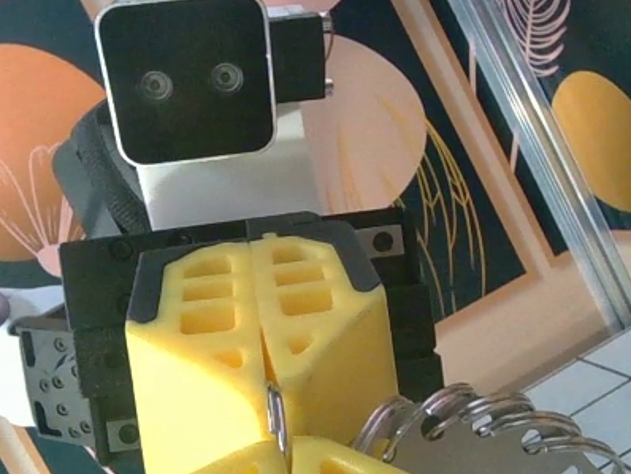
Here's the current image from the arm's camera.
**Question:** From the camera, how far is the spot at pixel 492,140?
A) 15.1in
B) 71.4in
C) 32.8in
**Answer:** C

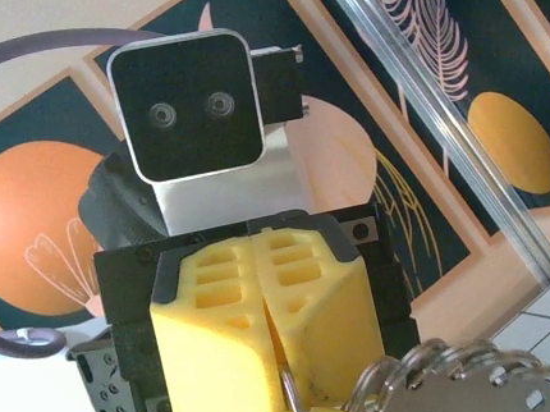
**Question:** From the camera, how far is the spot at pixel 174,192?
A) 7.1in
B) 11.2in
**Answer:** A

